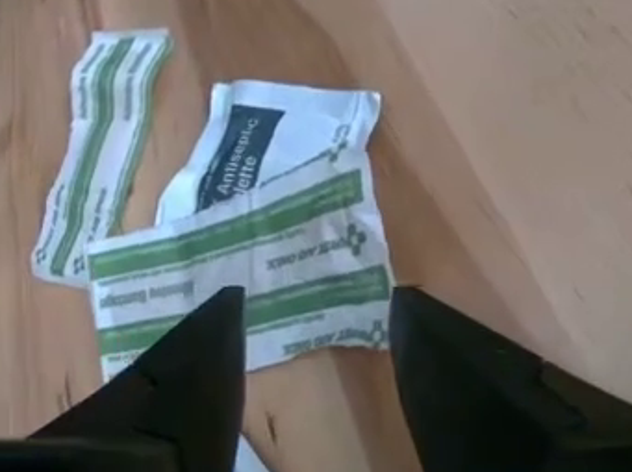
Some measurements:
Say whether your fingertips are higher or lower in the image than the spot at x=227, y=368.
Higher
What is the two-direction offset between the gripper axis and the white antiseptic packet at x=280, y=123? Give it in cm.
0.7 cm left, then 2.1 cm up
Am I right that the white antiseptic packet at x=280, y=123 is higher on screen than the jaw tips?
Yes
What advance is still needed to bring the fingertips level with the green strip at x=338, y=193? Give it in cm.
About 3.3 cm
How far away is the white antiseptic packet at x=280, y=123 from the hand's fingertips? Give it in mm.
About 60 mm
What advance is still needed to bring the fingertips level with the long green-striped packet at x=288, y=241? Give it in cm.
About 3.2 cm
